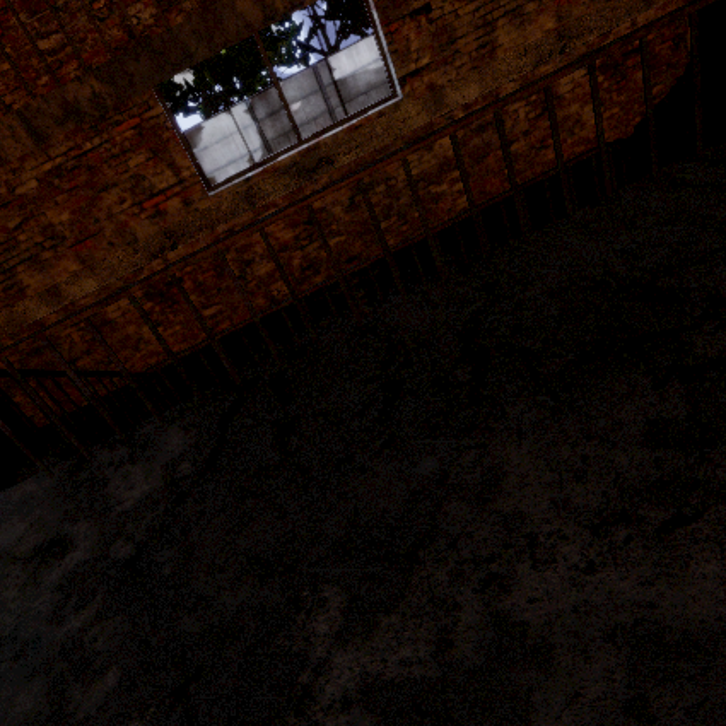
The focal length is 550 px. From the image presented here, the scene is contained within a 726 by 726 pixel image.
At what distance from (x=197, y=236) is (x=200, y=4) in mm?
2517

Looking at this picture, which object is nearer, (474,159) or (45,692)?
(45,692)

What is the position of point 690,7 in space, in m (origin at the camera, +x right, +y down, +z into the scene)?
(1.54, -1.70, 2.75)

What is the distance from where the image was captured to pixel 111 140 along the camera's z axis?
5760mm

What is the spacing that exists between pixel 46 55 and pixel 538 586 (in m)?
6.43

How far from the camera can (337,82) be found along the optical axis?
21040 millimetres

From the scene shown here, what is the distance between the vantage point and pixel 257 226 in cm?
264

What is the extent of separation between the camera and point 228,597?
80.2 inches

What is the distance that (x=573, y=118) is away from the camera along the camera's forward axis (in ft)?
24.0

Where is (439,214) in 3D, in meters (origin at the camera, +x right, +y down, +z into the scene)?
(0.98, -2.02, 7.44)

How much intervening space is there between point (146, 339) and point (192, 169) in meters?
2.35

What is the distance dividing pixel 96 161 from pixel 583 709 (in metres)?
6.47

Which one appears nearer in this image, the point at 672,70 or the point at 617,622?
the point at 617,622

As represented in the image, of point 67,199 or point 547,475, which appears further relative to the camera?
point 67,199

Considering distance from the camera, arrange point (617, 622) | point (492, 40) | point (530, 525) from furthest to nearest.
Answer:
point (492, 40) → point (530, 525) → point (617, 622)

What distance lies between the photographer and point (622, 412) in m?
2.11

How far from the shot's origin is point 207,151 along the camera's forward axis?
20.8m

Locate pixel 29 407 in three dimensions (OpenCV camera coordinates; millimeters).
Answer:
(-4638, 603, 7077)

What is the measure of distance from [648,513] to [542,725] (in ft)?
2.27

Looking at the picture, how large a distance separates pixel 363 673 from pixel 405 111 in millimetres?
6353

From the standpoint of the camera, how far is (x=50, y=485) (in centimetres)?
299

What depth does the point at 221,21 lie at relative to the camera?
4.22 metres

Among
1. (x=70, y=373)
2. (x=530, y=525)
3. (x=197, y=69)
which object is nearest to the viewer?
(x=530, y=525)
